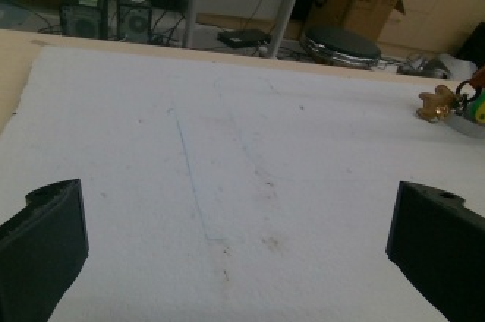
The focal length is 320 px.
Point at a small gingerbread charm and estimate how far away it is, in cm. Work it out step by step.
Pixel: (438, 103)
Endpoints: (420, 117), (448, 89)
Size in the image = √((448 - 420)² + (117 - 89)²) = 40 px
Physical size ≈ 5.0 cm
Distance = focal length × physical size / size in the image = 320 × 5.0 / 40 = 40.0 cm
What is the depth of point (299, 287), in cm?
18.5
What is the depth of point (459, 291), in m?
0.072
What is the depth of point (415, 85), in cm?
47.6
